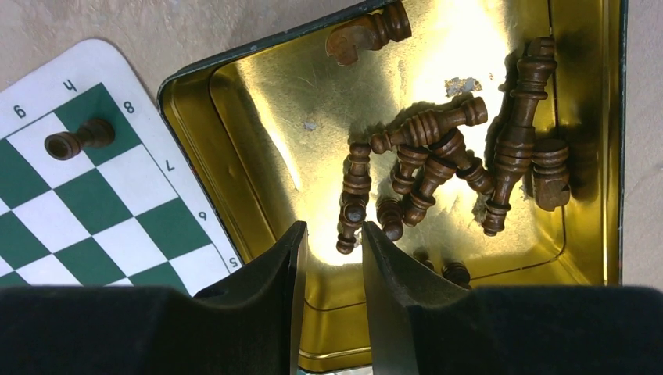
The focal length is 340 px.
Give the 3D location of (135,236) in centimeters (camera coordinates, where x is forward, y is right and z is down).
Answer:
(22.2, -13.4, 2.9)

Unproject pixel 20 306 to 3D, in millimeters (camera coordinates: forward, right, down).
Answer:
(33, -31, 11)

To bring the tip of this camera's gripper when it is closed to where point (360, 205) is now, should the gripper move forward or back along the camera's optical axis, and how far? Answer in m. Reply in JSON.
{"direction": "forward", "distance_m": 0.034}

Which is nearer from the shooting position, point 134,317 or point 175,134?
point 134,317

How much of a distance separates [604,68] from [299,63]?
129mm

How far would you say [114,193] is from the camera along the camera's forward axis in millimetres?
210

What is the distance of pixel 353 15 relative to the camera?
0.117m

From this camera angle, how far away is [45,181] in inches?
8.23

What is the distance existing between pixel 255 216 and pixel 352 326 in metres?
0.094

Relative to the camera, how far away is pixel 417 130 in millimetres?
167

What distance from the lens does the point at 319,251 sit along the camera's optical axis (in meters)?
0.221

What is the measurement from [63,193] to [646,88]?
337mm

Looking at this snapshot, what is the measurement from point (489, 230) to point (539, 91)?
76mm

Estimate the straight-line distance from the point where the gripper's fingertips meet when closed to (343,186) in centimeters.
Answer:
4.2

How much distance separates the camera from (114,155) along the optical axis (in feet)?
0.653

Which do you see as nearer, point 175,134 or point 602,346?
point 602,346

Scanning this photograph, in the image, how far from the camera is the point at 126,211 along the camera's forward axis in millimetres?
215

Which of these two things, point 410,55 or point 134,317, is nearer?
point 134,317

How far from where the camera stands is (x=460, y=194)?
19.7 centimetres

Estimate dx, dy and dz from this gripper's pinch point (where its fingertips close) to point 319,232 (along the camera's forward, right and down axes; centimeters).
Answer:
(6.4, -1.0, 1.0)

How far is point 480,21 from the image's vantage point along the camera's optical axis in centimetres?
15.8

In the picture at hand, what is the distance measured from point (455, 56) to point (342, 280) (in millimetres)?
152

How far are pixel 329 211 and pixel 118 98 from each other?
0.438ft

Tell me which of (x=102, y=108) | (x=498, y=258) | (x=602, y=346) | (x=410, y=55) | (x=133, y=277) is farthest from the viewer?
(x=133, y=277)

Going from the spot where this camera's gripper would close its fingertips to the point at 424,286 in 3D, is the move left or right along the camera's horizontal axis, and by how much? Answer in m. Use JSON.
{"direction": "right", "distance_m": 0.022}

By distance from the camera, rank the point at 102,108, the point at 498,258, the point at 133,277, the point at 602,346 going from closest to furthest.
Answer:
the point at 602,346
the point at 102,108
the point at 498,258
the point at 133,277

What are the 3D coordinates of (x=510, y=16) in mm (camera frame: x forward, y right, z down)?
(156, 80, -82)
